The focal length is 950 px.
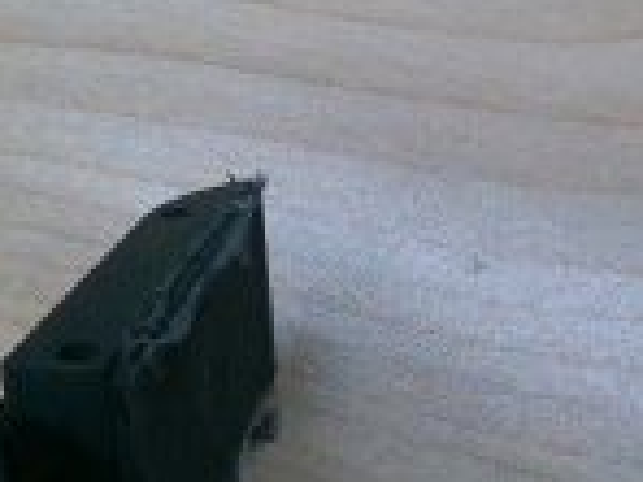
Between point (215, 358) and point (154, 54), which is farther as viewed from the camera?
point (154, 54)

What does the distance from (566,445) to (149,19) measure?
0.080 metres

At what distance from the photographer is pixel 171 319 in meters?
0.073

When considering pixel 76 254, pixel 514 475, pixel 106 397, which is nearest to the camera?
pixel 106 397

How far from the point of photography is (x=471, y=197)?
0.114 metres

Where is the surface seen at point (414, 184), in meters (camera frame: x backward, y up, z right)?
(-0.116, 0.007, 0.012)

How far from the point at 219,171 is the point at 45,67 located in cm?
3.0

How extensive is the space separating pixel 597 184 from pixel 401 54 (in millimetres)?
32

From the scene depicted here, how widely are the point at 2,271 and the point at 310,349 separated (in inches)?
1.51

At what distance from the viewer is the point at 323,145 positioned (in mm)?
121

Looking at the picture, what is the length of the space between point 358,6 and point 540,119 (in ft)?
0.101

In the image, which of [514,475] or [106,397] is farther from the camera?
[514,475]

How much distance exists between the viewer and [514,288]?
0.108 metres

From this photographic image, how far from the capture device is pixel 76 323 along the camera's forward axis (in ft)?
0.231

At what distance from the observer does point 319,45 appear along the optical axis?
128 mm

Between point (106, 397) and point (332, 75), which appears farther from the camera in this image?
point (332, 75)

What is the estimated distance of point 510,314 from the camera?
0.351ft

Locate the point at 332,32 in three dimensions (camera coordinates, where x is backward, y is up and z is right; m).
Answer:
(-0.129, 0.028, 0.002)

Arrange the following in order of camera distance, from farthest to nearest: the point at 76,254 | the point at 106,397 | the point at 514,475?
the point at 76,254 > the point at 514,475 > the point at 106,397

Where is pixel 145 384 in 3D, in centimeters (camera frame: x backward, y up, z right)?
(-6.8, -1.0, -1.1)

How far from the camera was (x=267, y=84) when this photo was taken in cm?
12.6

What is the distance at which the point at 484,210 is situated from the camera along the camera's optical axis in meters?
0.113

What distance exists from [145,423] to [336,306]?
1.80 inches
